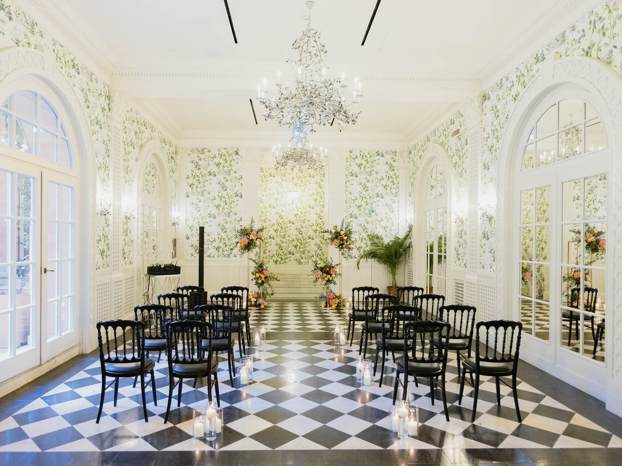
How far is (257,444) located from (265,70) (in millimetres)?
5208

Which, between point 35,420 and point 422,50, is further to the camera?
point 422,50

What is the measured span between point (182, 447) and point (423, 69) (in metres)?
5.98

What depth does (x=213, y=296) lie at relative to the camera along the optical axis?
5.74 m

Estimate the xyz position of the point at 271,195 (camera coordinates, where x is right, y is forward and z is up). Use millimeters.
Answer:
(-1229, 13135, 1157)

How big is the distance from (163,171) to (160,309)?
6.01 metres

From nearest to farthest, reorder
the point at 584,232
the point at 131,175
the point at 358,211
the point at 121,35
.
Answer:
1. the point at 584,232
2. the point at 121,35
3. the point at 131,175
4. the point at 358,211

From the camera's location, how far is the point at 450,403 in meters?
4.10

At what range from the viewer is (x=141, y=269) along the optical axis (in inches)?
317

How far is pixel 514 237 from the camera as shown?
5768 millimetres

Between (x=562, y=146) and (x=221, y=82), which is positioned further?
(x=221, y=82)

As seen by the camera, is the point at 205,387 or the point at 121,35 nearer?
the point at 205,387

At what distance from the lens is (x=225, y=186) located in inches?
422

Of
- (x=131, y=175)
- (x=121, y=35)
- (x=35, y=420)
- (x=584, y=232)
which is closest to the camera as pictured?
(x=35, y=420)

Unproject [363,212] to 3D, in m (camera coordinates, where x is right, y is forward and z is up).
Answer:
(1.33, 10.79, 0.51)

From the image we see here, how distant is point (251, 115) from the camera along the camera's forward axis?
29.5 feet

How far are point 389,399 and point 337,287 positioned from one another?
6.49 metres

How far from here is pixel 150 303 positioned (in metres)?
8.57

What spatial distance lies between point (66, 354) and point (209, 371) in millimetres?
2720

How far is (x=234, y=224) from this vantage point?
10676mm

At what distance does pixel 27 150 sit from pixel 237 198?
623cm

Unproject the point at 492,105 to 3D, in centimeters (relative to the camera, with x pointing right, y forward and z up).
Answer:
(268, 623, 188)

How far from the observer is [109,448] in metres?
3.18
